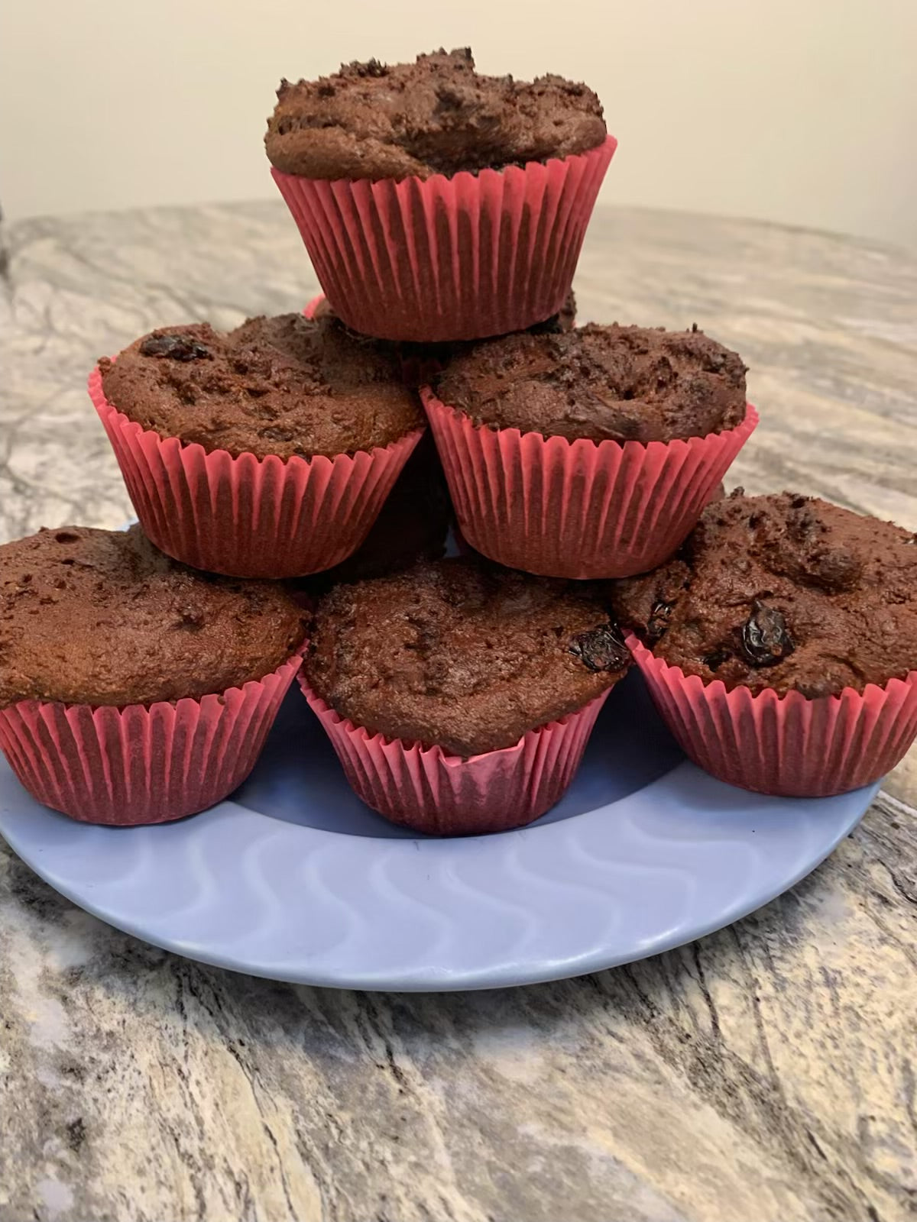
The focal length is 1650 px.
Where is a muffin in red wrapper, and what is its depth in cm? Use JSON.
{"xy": [439, 192], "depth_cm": 32.9}
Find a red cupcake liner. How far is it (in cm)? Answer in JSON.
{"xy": [448, 246], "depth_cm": 33.7}
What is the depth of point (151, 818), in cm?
33.2
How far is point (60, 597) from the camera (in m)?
0.336
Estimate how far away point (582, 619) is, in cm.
34.4
